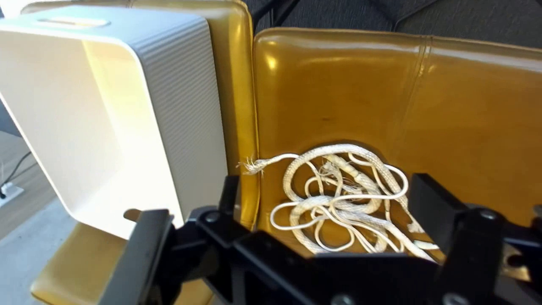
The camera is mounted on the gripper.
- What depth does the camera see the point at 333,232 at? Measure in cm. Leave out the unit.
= 60.5
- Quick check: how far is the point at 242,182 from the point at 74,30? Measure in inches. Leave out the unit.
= 14.1
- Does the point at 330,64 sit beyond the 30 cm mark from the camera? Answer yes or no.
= Yes.
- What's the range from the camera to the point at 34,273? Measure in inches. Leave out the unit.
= 30.1
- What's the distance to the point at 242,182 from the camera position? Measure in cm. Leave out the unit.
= 60.8
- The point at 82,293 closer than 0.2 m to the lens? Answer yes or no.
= No.
